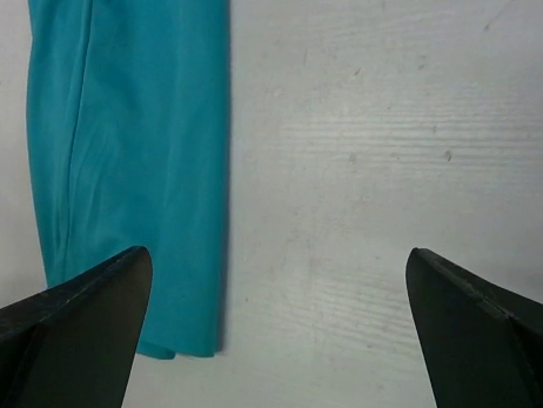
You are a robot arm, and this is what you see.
Please tell me the depth of pixel (397, 55) as seen from the camera. -> approx. 25.2cm
Pixel (495, 369) — depth? -> approx. 8.6cm
What is the true 3D distance from pixel (53, 54) to pixel (538, 226)? -> approx. 37.6cm
Need to know the nearer one: pixel (538, 226) or pixel (53, 54). -> pixel (538, 226)
In the actual world, pixel (38, 94) is how far from pixel (397, 55)? -> approx. 29.8cm
